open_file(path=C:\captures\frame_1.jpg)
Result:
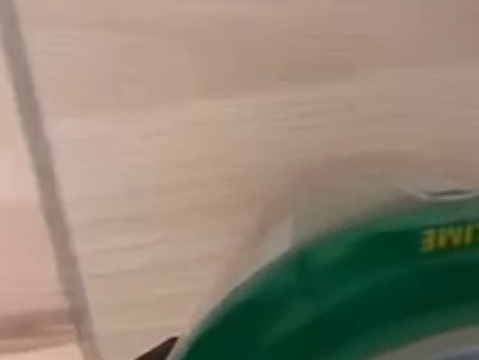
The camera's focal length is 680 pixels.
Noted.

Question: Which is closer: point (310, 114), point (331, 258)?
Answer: Point (331, 258) sits closer.

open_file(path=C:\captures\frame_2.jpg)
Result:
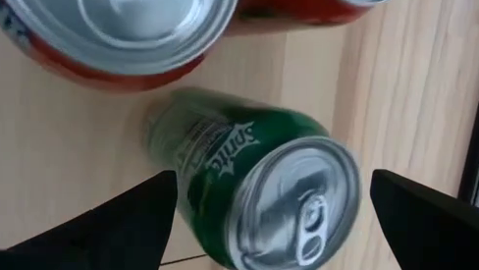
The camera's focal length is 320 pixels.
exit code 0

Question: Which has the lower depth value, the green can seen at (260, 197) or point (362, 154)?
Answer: the green can seen at (260, 197)

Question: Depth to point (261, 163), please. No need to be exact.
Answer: Point (261, 163) sits about 10 centimeters away.

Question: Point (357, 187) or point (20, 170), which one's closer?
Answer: Going with point (357, 187).

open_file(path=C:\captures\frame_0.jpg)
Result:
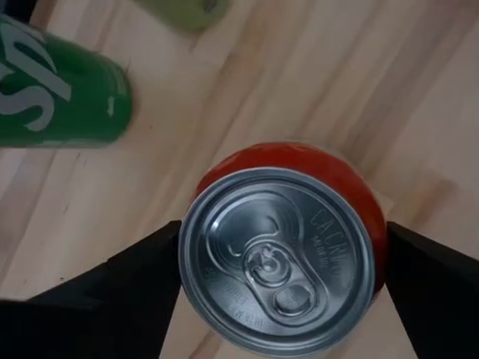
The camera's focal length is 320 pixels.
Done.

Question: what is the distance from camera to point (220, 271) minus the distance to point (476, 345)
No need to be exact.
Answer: About 3 centimeters.

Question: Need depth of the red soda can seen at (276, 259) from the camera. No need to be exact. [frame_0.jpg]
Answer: Somewhere near 9 centimeters.

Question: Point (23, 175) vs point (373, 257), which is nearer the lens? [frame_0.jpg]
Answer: The closer one is point (373, 257).

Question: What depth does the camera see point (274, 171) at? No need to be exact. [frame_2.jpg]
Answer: 10 centimeters or so.

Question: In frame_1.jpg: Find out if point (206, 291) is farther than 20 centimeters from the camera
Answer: No.

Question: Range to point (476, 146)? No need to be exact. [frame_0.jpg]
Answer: About 17 centimeters from the camera.

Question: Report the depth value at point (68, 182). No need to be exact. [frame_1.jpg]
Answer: The depth is 17 centimeters.

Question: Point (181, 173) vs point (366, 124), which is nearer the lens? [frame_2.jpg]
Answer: Point (181, 173) is nearer the lens.

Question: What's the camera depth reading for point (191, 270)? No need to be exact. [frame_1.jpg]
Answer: Around 17 centimeters.

